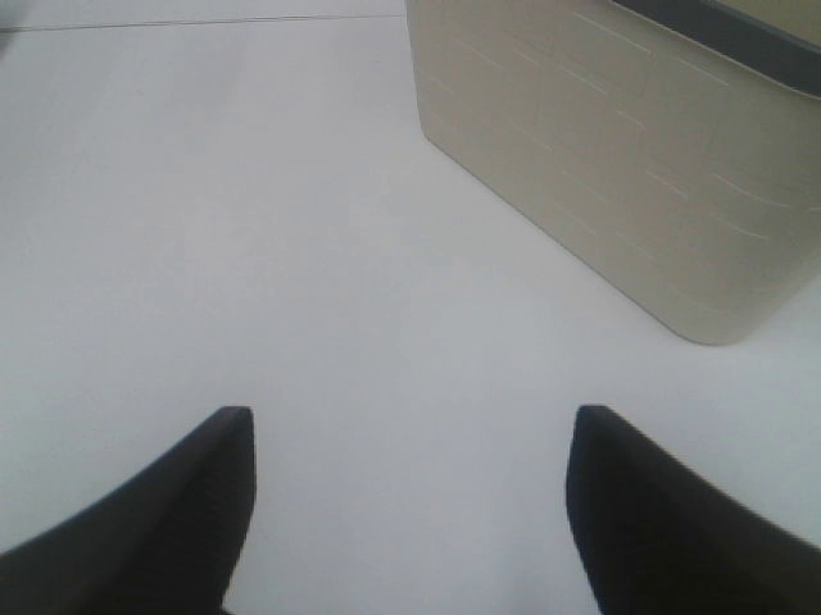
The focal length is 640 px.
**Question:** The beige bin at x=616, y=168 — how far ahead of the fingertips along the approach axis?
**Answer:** 26.2 centimetres

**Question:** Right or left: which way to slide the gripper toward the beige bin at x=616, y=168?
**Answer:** right

